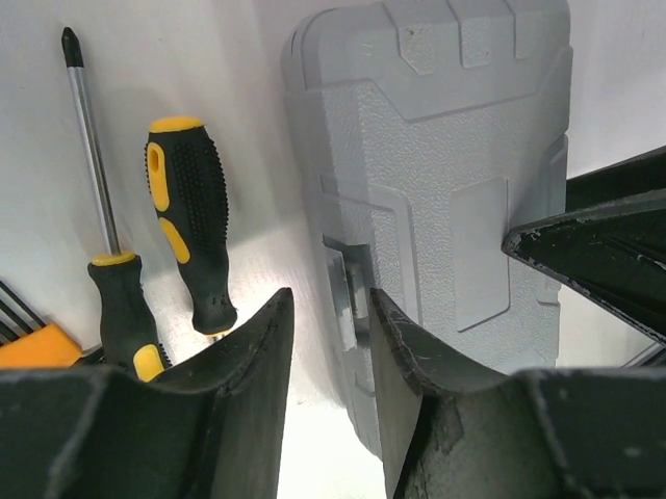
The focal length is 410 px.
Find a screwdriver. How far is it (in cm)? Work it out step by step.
Location: (183, 168)
Edges: (163, 231), (227, 218)
Size in the image = √((227 − 163)² + (231 − 218)²) = 65 px
True size ≈ 2.2 cm
Depth = focal length × true size ÷ size in the image = 410 × 2.2 ÷ 65 = 13.9 cm
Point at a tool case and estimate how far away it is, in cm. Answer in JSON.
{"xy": [429, 104], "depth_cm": 13.9}
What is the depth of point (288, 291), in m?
0.144
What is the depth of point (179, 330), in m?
0.170
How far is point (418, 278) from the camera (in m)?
0.159
